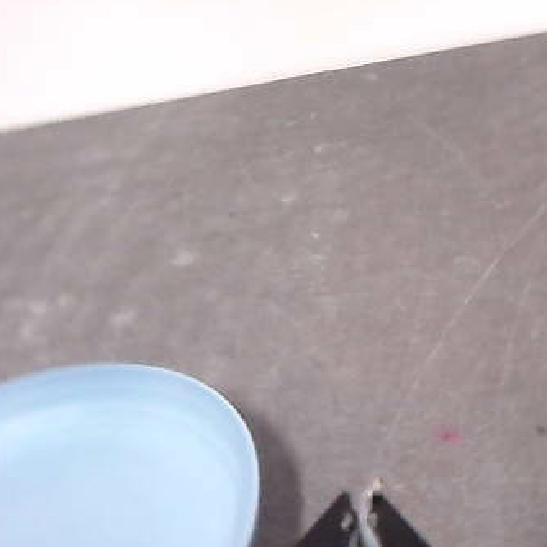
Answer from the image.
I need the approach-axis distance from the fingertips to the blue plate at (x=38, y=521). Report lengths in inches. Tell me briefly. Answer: That'd be 5.7 inches.
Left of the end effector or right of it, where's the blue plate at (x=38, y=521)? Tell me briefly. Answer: Looks like left.
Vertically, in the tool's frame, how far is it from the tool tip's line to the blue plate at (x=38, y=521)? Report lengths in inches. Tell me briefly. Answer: Just 3.8 inches down.
